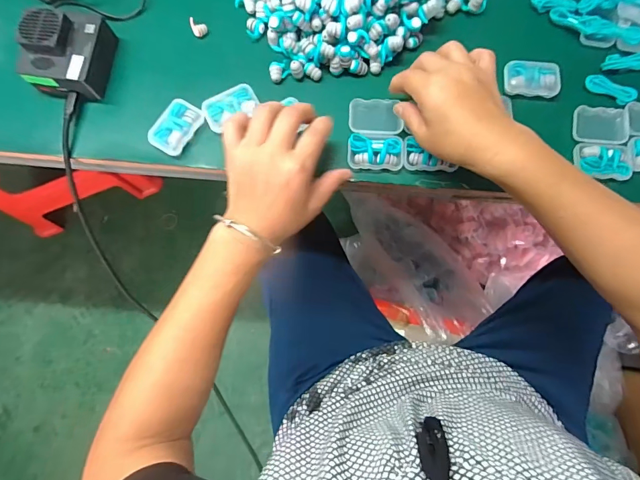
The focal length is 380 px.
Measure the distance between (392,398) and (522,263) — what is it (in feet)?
2.537

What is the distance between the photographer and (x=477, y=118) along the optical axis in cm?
30.1

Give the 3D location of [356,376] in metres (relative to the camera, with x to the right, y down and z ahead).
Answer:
(0.040, 0.149, 0.409)

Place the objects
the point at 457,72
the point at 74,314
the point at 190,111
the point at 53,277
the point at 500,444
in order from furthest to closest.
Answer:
the point at 53,277
the point at 74,314
the point at 190,111
the point at 457,72
the point at 500,444

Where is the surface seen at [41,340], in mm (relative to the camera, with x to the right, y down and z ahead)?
(-782, 284, 1093)

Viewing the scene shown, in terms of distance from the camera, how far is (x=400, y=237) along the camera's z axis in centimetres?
87.6

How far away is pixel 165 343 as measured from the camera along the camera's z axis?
306 mm

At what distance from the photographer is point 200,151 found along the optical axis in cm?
40.6

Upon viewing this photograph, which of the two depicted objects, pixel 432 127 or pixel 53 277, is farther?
pixel 53 277

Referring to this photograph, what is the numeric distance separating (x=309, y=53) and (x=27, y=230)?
107.5 cm

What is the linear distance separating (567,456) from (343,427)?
170 millimetres

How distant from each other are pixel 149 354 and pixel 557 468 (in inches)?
12.14

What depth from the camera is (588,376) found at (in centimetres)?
50.2

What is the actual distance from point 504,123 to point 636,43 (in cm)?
24.9

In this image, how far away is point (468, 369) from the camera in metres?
0.403

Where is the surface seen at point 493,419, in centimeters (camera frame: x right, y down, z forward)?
(14.5, 15.1, 30.9)

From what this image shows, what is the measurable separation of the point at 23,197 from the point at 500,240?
1.239 m

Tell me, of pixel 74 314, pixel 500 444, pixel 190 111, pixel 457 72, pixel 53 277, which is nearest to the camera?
pixel 500 444

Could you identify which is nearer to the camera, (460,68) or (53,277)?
(460,68)

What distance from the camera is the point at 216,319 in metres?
0.319

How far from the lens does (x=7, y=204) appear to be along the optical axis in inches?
39.32

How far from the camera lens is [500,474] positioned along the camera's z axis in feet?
0.800

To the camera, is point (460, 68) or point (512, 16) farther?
point (512, 16)
